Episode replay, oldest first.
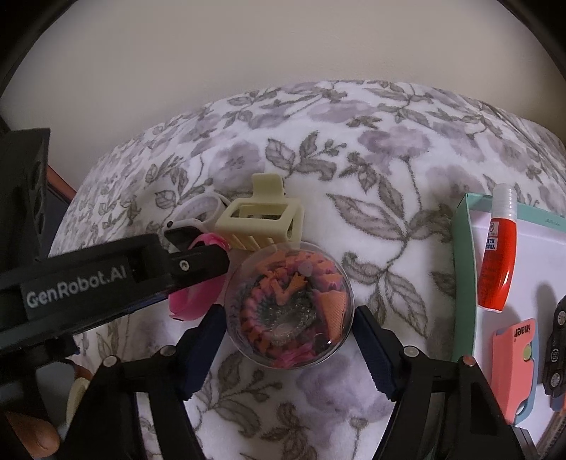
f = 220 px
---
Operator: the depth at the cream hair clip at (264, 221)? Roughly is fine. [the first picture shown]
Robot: 13 cm
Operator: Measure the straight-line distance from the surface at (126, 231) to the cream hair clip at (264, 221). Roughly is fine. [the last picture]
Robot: 21 cm
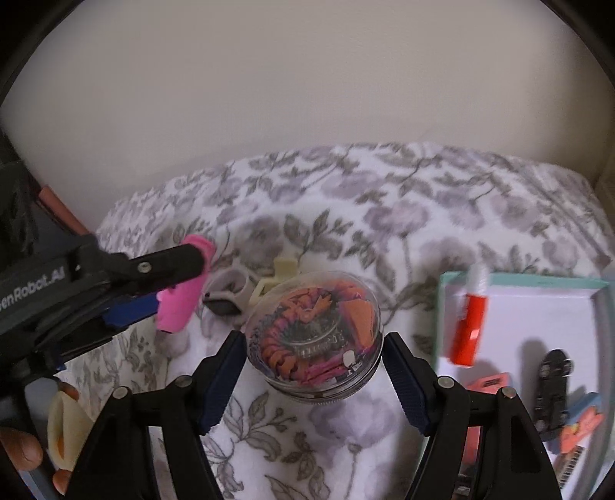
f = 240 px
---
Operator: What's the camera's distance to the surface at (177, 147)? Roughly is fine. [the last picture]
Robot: 40 cm
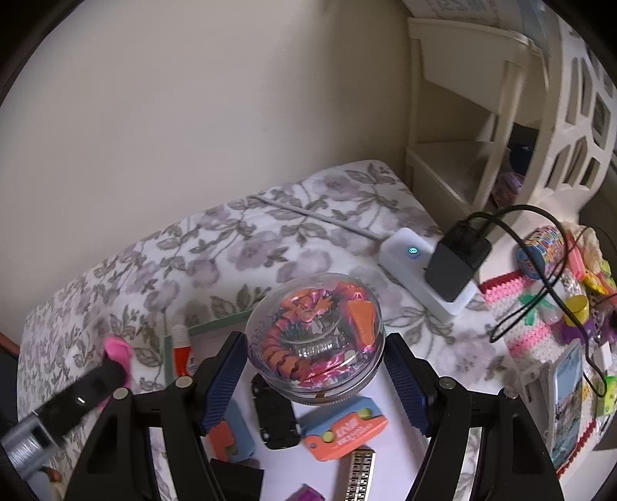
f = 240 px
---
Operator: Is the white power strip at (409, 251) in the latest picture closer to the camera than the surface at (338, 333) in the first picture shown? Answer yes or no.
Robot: no
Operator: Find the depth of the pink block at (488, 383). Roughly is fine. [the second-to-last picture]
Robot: 11 cm
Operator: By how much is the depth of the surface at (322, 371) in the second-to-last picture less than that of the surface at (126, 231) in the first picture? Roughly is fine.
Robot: 13 cm
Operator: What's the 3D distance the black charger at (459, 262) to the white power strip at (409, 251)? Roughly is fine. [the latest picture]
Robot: 8 cm
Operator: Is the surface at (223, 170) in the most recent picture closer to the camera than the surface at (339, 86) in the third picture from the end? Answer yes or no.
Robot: no
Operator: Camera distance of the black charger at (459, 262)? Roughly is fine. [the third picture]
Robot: 16 cm
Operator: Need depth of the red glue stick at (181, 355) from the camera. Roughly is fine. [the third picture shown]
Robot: 20 cm
